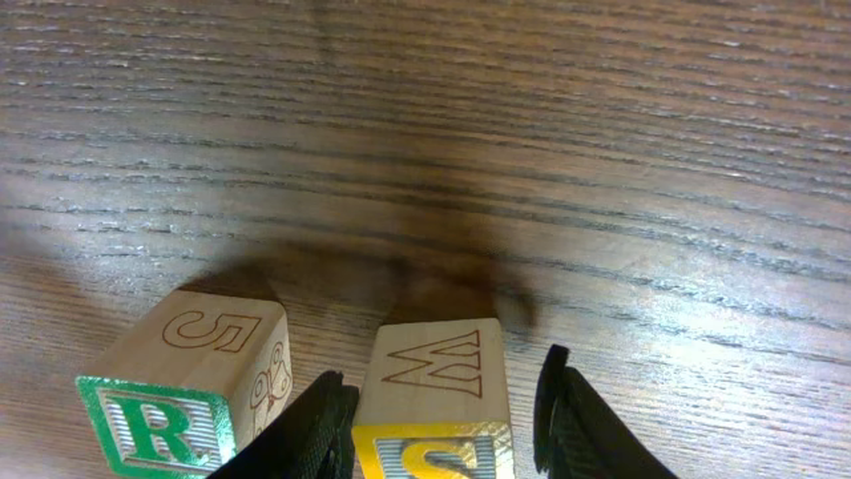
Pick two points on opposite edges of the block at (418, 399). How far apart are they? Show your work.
Actual span ≈ 2.8 cm
Endpoints: (361, 399), (507, 399)
Span in the image = 507 - 361 = 146 px
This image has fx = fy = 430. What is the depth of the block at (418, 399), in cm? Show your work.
Depth = focal length * actual span / span in the image = 430 * 2.8 / 146 = 8.2 cm
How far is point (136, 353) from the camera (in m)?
0.088
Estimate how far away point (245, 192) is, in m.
0.095
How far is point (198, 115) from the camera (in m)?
0.088
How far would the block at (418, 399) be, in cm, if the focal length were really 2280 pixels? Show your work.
Depth = focal length * actual span / span in the image = 2280 * 2.8 / 146 = 43.7 cm
